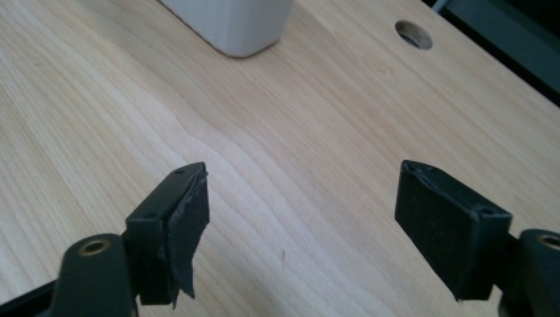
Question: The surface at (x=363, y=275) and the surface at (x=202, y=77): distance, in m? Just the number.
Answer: 0.169

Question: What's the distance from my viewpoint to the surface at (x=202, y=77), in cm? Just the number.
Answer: 20.7

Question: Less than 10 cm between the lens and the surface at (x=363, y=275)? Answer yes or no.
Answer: no

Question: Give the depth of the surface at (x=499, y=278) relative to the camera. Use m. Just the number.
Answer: 0.067

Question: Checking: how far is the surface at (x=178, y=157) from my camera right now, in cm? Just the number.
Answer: 17.1

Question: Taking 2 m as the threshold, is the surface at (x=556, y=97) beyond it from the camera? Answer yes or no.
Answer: no

